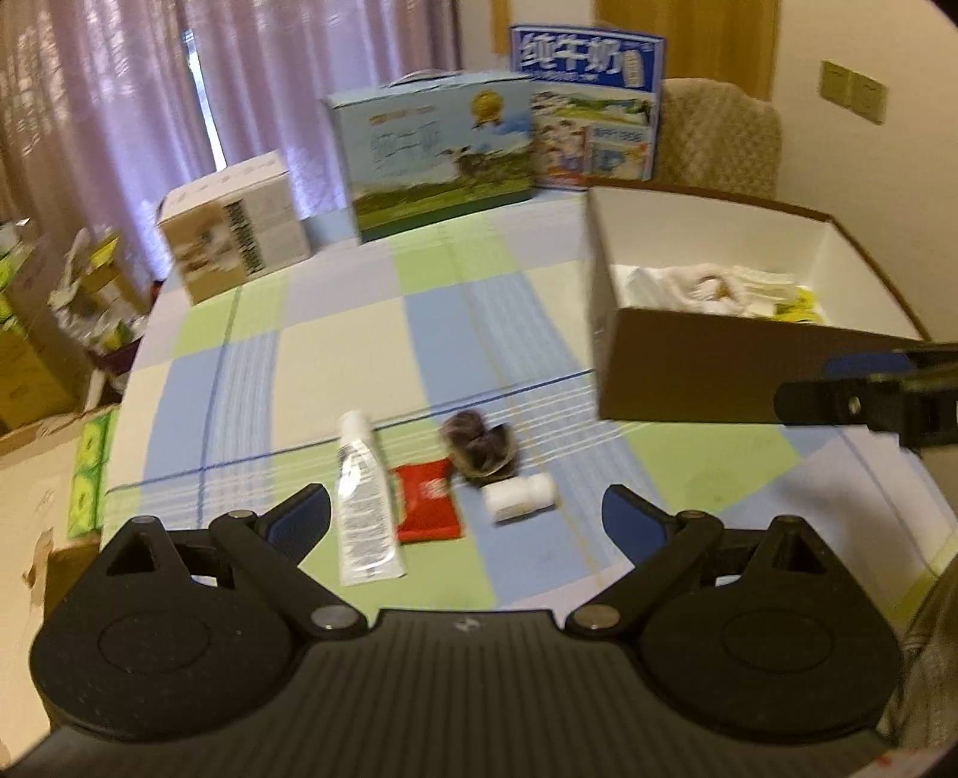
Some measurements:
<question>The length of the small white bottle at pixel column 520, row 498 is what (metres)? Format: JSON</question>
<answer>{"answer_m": 0.051}</answer>
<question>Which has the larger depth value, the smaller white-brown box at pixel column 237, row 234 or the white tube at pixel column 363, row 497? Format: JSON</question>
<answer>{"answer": "smaller white-brown box"}</answer>
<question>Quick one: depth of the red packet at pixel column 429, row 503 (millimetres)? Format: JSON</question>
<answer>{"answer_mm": 306}</answer>
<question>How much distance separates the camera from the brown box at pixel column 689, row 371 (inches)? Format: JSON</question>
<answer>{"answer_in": 12.3}</answer>
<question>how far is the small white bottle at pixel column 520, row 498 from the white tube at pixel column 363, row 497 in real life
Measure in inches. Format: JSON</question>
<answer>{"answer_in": 4.6}</answer>
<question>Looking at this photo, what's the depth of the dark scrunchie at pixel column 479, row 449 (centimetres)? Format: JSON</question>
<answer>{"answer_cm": 31.3}</answer>
